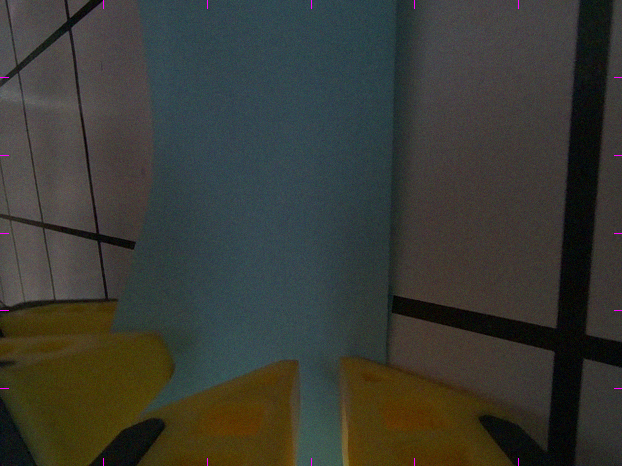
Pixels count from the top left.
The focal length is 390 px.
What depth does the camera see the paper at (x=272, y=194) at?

0.100 m

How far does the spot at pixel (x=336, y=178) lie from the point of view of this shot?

0.085 m

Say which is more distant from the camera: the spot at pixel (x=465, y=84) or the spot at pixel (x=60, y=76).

the spot at pixel (x=60, y=76)

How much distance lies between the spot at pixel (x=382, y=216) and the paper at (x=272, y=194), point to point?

0.032 m

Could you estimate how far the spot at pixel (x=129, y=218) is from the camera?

0.164 m

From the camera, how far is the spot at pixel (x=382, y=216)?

0.080 m

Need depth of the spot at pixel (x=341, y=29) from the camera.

0.079 m

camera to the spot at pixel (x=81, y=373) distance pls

0.098 m

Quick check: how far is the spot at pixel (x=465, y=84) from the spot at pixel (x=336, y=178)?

0.032 m

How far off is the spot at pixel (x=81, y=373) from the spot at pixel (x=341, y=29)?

0.104 m

